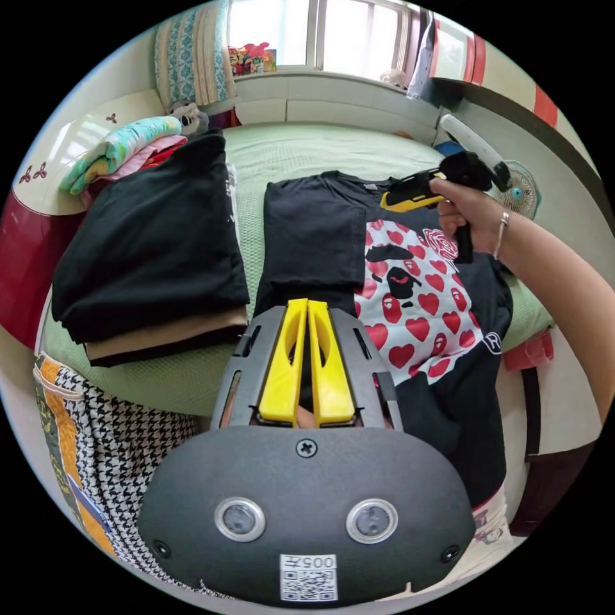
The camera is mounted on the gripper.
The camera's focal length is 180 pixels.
Input: What's the spatial distance between the surface at <190, 363> and the surface at <373, 234>, in m?
Output: 0.457
Input: If I'm looking through this camera, how far away is the surface at <300, 148>, in m?
Output: 0.625
Input: what is the distance from camera to the surface at <331, 170> minus the distance to the surface at <190, 363>
[m]
Output: 0.218
